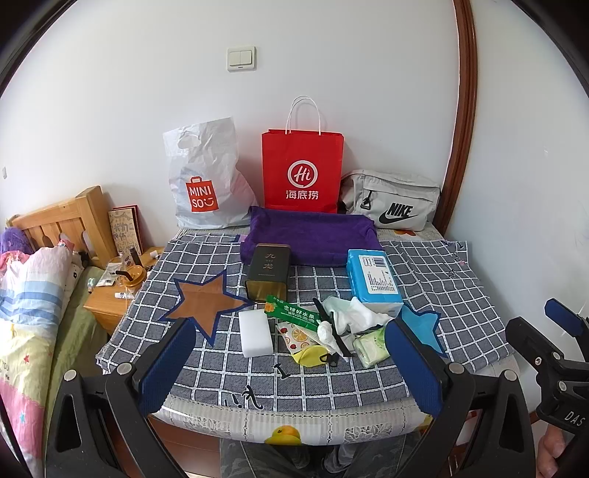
[request] Camera distance of the green sachet at [293, 313]?
(1) 14.7 inches (2) 63.5 inches (3) 132.2 inches (4) 30.5 inches
[reply] 1
[request] Camera distance of the white sponge block at [256, 333]?
(1) 3.7 inches (2) 8.9 inches (3) 13.9 inches (4) 5.7 inches
[reply] 3
[request] Camera distance of the red paper bag at [302, 171]?
(1) 2.5 inches (2) 11.3 inches (3) 5.3 inches (4) 24.1 inches
[reply] 4
[request] Camera distance of the dark tin at [268, 272]?
(1) 80.7 inches (2) 28.5 inches (3) 16.9 inches (4) 47.9 inches
[reply] 3
[request] Camera distance of the green tissue pack at [371, 348]?
(1) 20.1 inches (2) 8.9 inches (3) 13.4 inches (4) 6.0 inches
[reply] 3
[request] Camera distance of the spot at [208, 292]?
(1) 18.0 inches (2) 30.2 inches
[reply] 1
[request] What's the distance from my viewpoint to the blue tissue pack at [374, 281]?
(1) 9.9 inches (2) 16.6 inches
[reply] 2
[request] Would the Miniso plastic bag at [206, 177] be farther from the viewpoint than the grey Nike pouch at [392, 202]?
(1) No (2) Yes
[reply] 1
